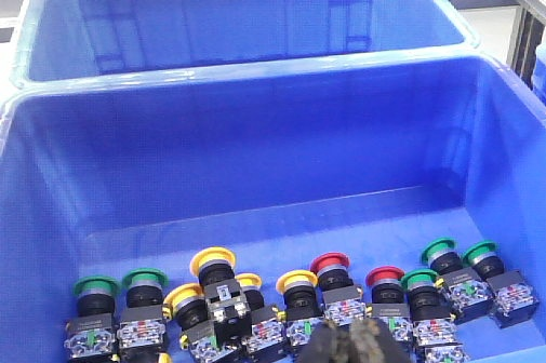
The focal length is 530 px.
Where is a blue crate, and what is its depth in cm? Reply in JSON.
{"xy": [70, 38], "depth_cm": 61.6}
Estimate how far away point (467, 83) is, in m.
0.51
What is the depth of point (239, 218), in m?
0.56
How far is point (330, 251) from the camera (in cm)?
53.5
